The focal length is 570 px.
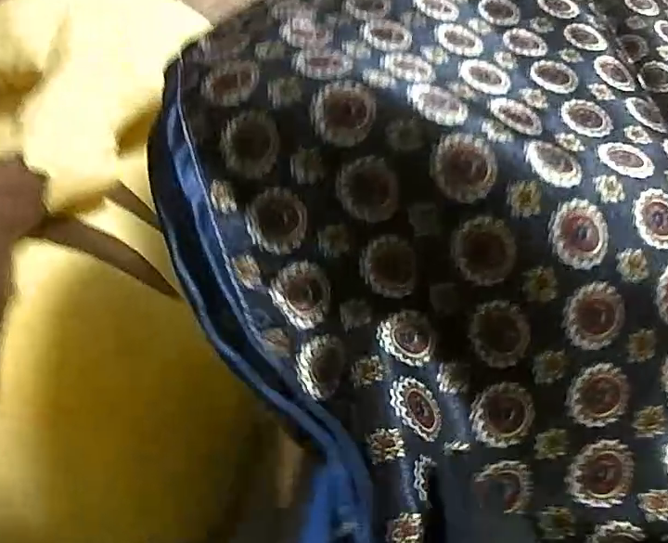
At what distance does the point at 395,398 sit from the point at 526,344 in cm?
2.7

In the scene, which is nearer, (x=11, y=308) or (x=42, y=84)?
(x=11, y=308)

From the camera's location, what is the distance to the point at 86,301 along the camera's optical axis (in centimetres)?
21.2

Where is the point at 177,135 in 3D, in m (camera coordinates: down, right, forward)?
(-0.029, -0.033, 0.117)

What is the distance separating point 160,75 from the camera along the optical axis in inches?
11.35

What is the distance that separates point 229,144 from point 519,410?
0.256 ft

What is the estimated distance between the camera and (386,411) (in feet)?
0.330

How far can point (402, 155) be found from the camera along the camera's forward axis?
0.352 ft

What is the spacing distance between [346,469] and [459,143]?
6.4 cm

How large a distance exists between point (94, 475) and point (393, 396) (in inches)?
5.70

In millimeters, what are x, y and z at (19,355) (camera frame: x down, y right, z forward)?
(27, -116, 187)

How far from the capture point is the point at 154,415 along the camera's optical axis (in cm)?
21.3

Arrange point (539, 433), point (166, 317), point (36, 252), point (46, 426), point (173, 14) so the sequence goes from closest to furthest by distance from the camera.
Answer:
1. point (539, 433)
2. point (46, 426)
3. point (36, 252)
4. point (166, 317)
5. point (173, 14)

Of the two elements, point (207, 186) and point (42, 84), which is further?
point (42, 84)

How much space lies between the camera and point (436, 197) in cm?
10.7

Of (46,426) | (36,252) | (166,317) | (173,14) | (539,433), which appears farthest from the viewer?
(173,14)

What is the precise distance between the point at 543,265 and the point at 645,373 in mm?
30

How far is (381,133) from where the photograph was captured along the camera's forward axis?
10.8 cm

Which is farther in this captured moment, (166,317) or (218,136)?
(166,317)

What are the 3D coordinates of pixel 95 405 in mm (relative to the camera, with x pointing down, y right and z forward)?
(47, -90, 197)

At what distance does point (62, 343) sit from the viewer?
0.197 metres

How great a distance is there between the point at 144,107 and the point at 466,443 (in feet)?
0.811

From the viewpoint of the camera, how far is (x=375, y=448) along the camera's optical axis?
0.100 meters
